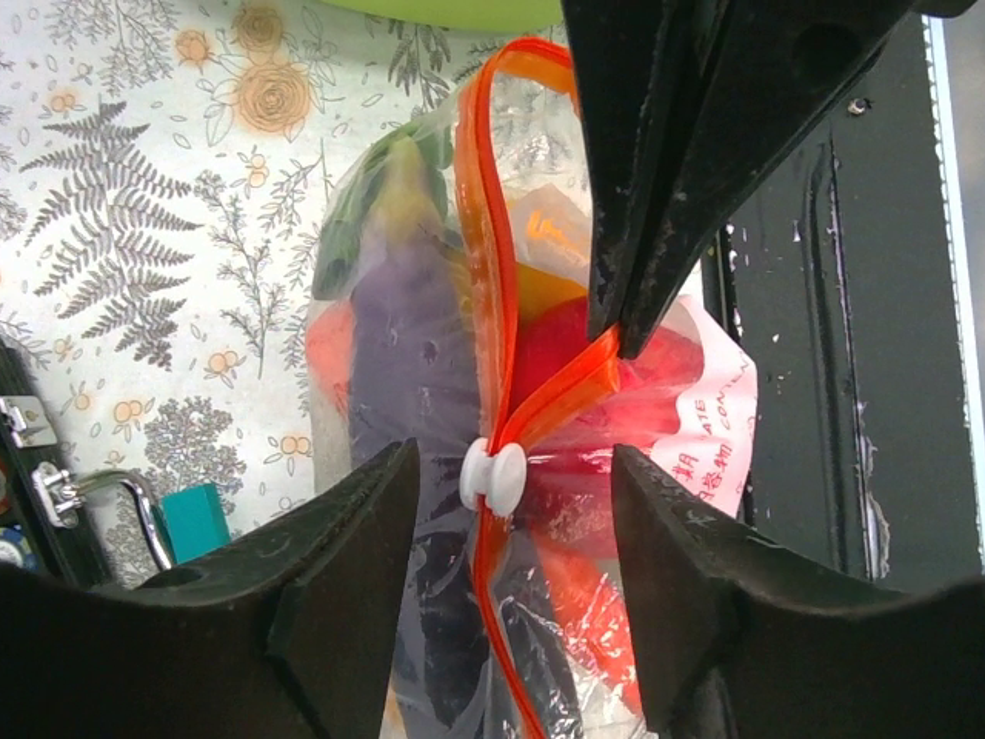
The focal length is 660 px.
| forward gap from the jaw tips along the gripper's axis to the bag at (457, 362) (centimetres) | 2.6 |
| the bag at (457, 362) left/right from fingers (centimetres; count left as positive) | +1.4 |
